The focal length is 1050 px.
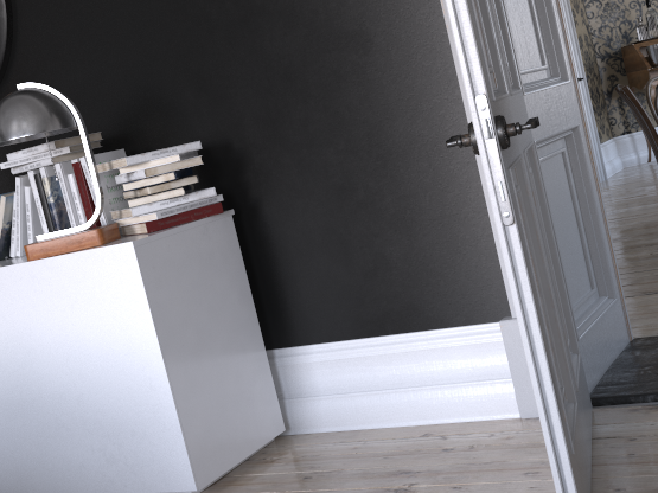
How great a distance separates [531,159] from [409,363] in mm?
896

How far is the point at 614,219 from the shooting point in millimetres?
7331

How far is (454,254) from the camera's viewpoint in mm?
3546

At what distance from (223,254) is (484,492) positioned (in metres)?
1.32

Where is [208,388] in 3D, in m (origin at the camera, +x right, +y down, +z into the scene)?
(-0.41, 0.48, 3.57)

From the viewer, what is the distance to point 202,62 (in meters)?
3.88

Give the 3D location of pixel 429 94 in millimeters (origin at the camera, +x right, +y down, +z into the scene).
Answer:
(335, -506, 3465)

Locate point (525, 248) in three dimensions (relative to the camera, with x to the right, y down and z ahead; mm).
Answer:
(455, 4, 2414)

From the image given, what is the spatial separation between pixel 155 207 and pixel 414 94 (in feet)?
3.18

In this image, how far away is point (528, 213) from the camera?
277cm

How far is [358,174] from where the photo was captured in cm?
366

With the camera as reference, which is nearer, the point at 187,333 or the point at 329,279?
the point at 187,333

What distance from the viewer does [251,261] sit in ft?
13.0

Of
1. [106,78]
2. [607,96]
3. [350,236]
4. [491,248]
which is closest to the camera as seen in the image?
[491,248]

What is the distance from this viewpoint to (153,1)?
12.9 feet

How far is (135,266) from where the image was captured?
3.37m

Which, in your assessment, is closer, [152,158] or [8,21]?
[152,158]

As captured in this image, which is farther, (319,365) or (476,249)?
(319,365)

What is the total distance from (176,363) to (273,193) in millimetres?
754

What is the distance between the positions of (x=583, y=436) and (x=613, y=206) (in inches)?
212

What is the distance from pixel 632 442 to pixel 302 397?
4.38 feet

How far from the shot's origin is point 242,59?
3.79 meters

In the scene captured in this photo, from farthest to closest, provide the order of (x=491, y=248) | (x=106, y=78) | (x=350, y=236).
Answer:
(x=106, y=78) > (x=350, y=236) > (x=491, y=248)
